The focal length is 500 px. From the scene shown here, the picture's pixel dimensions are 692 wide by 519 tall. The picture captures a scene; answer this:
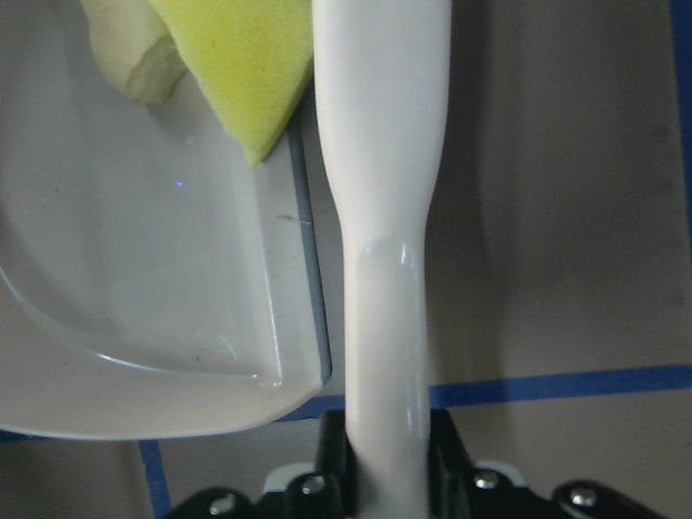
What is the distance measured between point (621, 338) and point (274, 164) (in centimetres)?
15.0

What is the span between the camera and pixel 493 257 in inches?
7.64

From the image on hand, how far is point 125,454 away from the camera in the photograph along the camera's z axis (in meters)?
0.235

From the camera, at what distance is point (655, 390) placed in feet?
0.627

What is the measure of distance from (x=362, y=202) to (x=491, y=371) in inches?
3.81

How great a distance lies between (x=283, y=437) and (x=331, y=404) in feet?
0.088

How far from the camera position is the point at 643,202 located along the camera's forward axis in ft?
0.598

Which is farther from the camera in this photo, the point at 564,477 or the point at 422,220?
the point at 564,477

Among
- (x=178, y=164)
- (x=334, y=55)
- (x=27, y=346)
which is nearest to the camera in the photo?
(x=334, y=55)

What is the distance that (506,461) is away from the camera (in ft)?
0.671

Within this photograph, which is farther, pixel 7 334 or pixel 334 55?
pixel 7 334

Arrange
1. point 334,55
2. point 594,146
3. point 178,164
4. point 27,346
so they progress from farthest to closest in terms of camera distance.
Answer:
1. point 27,346
2. point 178,164
3. point 594,146
4. point 334,55

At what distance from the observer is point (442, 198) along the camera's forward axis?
19.4 cm

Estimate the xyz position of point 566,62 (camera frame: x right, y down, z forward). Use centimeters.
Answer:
(7.8, -7.1, 18.0)

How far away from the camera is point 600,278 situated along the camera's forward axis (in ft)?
0.618

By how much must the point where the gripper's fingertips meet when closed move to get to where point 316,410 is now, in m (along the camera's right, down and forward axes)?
(-0.026, 0.006, 0.055)

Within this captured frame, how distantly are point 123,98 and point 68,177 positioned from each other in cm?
4.2

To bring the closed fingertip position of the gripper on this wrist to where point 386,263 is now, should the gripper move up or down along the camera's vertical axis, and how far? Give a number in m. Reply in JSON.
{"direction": "up", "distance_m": 0.057}

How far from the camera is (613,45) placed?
0.176 m

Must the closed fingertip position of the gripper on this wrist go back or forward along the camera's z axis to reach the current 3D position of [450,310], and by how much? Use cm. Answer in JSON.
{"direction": "forward", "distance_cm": 3.9}

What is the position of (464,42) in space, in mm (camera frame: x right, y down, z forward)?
(43, -81, 185)

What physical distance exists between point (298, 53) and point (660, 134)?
0.433 ft

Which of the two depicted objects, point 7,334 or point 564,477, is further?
point 7,334

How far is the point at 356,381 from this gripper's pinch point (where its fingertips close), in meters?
0.032

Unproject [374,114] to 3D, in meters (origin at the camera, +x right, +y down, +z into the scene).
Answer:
(0.008, -0.042, 0.144)

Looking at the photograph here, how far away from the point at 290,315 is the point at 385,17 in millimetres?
119

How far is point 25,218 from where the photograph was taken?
22.0 centimetres
